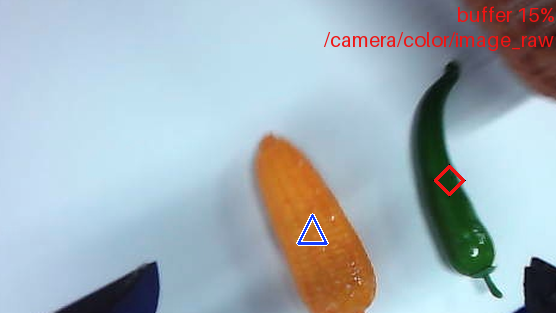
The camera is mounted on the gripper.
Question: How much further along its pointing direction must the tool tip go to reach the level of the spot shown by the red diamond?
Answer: ~221 millimeters

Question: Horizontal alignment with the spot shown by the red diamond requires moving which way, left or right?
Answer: right

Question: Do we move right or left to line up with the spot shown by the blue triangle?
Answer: left

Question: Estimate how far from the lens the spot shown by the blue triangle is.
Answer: ~323 millimeters

